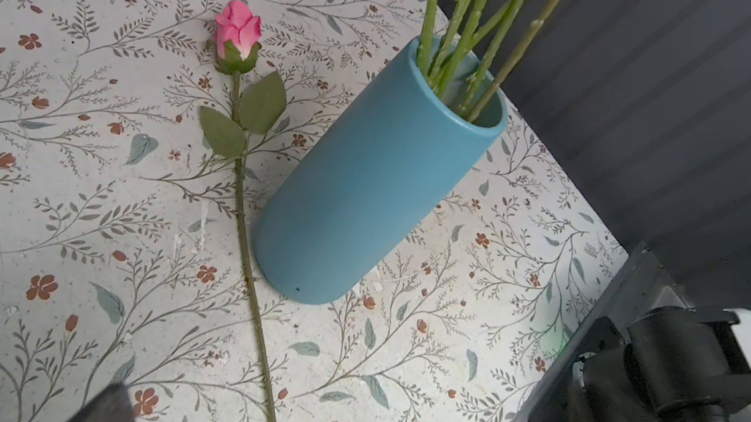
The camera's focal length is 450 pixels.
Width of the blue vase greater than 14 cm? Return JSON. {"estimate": false}
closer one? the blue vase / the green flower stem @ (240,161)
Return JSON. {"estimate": "blue vase"}
